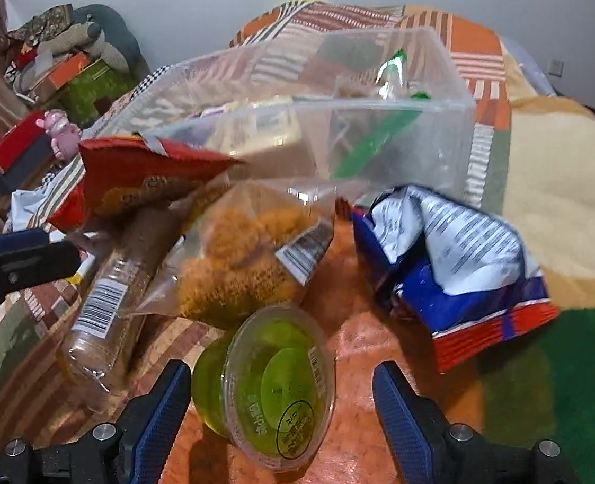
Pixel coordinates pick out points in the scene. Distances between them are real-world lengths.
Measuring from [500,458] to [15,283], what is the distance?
0.182m

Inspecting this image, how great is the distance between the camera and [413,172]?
164 millimetres

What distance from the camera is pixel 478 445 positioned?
6.0cm

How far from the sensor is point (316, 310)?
149 millimetres

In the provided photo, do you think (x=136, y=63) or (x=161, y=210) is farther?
(x=136, y=63)

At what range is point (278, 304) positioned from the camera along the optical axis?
0.108 m

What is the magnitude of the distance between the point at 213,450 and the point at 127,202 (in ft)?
0.411

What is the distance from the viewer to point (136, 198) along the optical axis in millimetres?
153

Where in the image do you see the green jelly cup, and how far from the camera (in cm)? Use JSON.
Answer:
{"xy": [269, 386], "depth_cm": 9.4}

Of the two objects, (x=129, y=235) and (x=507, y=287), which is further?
(x=129, y=235)

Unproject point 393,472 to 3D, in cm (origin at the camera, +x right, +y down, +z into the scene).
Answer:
(3.7, 8.2, 9.4)

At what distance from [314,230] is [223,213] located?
1.39 inches

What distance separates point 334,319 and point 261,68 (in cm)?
25.3

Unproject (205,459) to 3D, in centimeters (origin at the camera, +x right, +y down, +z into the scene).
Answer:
(-3.7, 8.6, 10.6)

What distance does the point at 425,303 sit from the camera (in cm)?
9.8

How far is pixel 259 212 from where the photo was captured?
0.124 metres

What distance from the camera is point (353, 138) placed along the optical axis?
157 mm

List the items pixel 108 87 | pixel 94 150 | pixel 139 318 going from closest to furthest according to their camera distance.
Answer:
pixel 94 150 → pixel 139 318 → pixel 108 87

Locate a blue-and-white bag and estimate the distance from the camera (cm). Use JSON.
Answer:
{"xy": [454, 264], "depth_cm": 9.8}
